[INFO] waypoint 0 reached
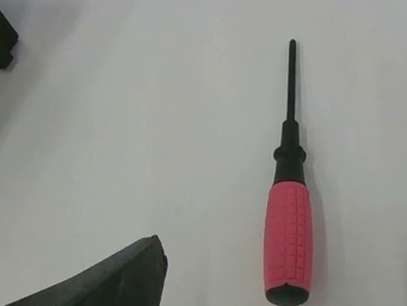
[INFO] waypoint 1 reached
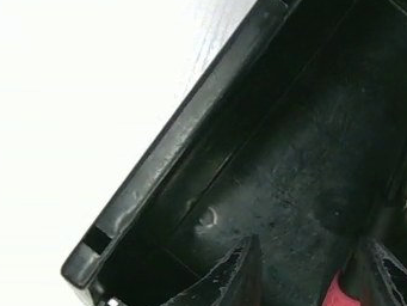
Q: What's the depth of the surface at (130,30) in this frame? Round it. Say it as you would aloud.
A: twenty-three centimetres
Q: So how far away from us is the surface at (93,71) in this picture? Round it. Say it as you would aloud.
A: twenty-four centimetres
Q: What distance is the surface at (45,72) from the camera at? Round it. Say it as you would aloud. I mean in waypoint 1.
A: twenty-four centimetres
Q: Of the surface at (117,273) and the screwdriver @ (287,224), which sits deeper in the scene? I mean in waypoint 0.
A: the screwdriver @ (287,224)
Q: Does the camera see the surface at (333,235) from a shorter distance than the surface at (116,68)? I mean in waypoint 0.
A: yep
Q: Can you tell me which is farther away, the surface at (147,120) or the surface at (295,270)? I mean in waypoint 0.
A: the surface at (147,120)
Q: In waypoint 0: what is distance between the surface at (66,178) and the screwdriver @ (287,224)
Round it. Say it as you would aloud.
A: thirteen centimetres
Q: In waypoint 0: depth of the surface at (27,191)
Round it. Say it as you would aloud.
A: thirty centimetres
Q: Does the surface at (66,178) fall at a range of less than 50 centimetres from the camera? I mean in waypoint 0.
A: yep
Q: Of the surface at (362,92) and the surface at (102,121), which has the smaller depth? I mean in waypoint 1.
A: the surface at (362,92)
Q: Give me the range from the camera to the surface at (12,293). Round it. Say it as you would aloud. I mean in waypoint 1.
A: twenty-seven centimetres
